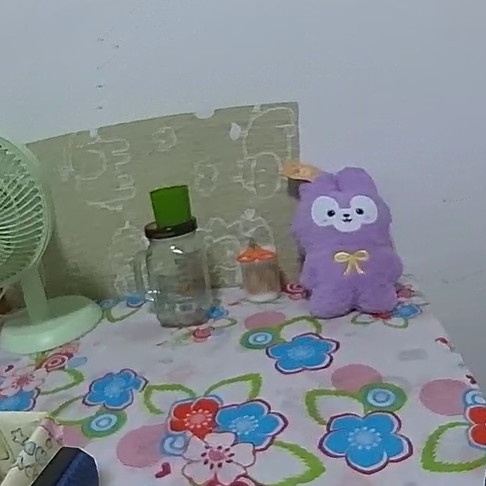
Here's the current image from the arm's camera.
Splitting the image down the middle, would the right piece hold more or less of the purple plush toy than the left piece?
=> More.
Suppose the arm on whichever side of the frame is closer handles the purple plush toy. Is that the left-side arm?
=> No.
